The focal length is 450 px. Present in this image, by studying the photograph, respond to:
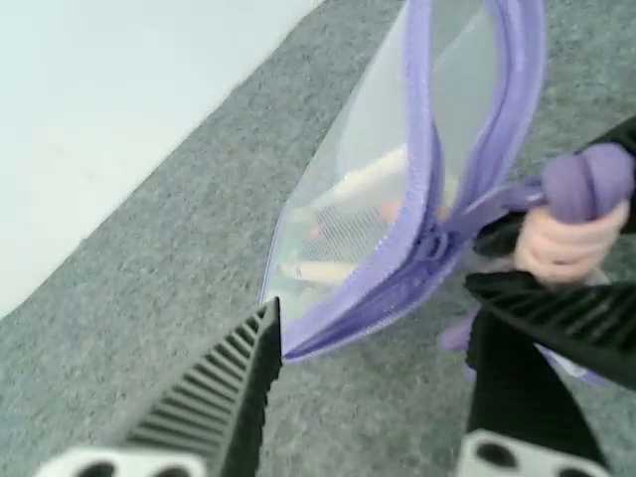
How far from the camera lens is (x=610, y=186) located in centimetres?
8.3

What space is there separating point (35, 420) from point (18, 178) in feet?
0.660

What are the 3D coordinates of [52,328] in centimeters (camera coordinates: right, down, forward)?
(-23.2, 7.8, 39.6)

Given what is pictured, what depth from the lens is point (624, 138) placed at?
0.329ft

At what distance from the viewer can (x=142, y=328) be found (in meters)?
0.351

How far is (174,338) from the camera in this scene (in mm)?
332

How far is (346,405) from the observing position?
0.254m

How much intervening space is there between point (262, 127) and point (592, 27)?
0.270 metres

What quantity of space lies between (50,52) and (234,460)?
0.393m

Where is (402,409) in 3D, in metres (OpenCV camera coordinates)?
(0.046, 0.091, 0.240)

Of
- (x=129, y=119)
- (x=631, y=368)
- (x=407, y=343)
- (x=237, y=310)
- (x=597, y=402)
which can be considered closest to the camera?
(x=631, y=368)

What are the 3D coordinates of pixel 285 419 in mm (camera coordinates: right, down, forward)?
(-18, 106, 264)

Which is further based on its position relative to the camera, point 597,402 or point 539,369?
point 597,402

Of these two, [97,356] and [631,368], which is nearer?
[631,368]

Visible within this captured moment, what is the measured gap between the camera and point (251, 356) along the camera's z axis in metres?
0.104

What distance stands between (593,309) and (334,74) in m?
0.368

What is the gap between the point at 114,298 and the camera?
1.252ft

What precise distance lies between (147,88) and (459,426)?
0.381 meters

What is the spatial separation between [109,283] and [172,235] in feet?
0.228

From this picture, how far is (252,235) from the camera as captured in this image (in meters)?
0.353

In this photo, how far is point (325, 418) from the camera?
0.255 meters

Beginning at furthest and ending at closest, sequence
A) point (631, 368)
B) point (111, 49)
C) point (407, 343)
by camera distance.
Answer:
point (111, 49) → point (407, 343) → point (631, 368)
